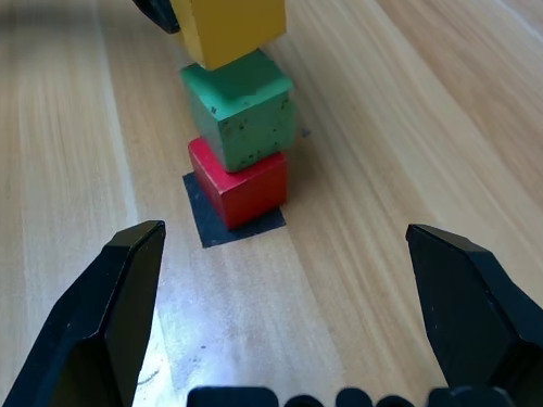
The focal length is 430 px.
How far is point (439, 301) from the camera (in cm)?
11.1
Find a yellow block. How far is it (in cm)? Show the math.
Pixel: (224, 1)
Endpoints: (174, 14), (284, 6)
Apparent span = sqrt((284 - 174)^2 + (14 - 6)^2) = 110 px
Actual span ≈ 4.4 cm
Distance = focal length * actual span / apparent span = 430 * 4.4 / 110 = 17.2 cm
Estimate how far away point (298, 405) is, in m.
0.061
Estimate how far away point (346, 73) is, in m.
0.309
